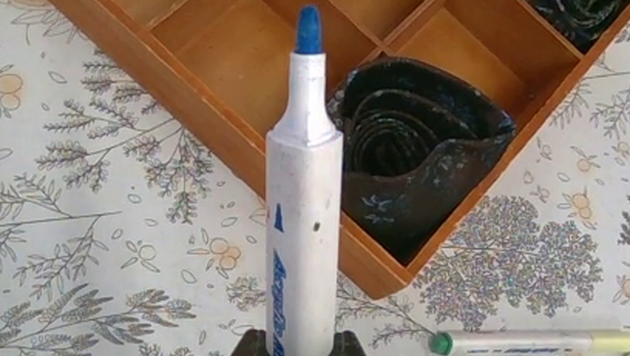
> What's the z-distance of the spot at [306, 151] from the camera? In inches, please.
Roughly 4.1 in
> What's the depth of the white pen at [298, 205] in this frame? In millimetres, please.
Roughly 107 mm
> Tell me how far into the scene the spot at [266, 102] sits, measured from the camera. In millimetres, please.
Roughly 375 mm
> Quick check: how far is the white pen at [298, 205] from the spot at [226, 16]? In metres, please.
Roughly 0.298 m
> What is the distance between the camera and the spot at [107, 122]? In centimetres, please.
Roughly 35.5 cm
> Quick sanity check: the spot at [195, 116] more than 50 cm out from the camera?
No
